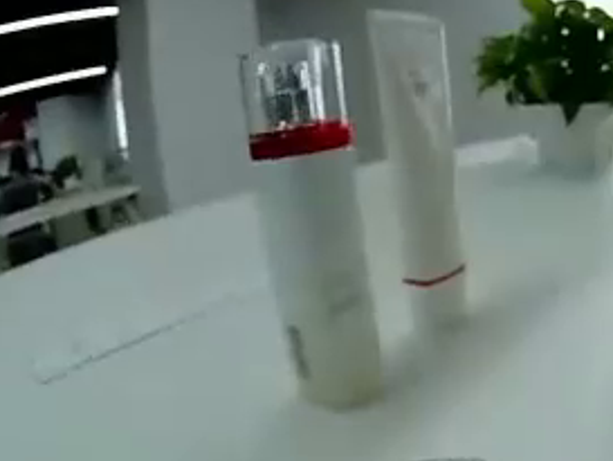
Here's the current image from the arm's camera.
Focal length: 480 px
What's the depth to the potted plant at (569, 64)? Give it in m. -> 0.726
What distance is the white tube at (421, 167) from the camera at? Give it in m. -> 0.260
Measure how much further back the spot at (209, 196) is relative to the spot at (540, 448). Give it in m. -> 2.714
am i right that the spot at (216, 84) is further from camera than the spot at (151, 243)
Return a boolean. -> true
